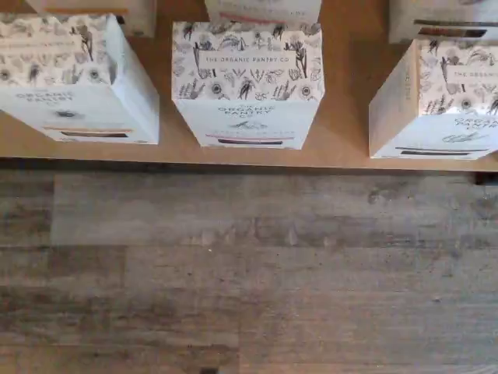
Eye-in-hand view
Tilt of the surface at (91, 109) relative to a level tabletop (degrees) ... 89 degrees
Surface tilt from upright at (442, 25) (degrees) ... 0 degrees
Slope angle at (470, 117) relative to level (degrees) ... 85 degrees
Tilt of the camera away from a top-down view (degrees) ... 8 degrees
